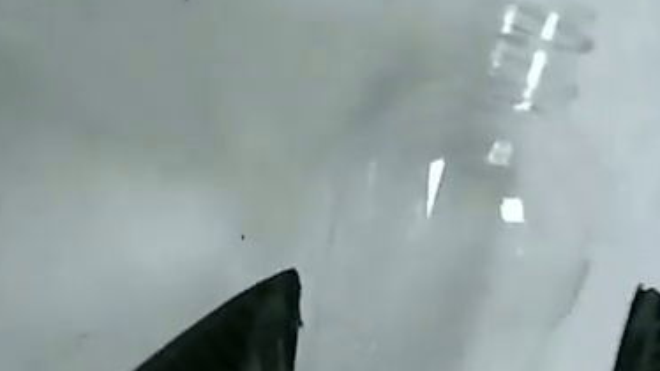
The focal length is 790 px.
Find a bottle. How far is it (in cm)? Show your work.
Location: (450, 267)
Edge pixels: (310, 275), (540, 348)
Apparent span = sqrt((540 - 310)^2 + (348 - 275)^2) = 241 px
Actual span ≈ 4.7 cm
Depth = focal length * actual span / apparent span = 790 * 4.7 / 241 = 15.4 cm
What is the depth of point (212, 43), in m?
0.135
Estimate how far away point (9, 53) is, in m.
0.137
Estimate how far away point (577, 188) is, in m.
0.143
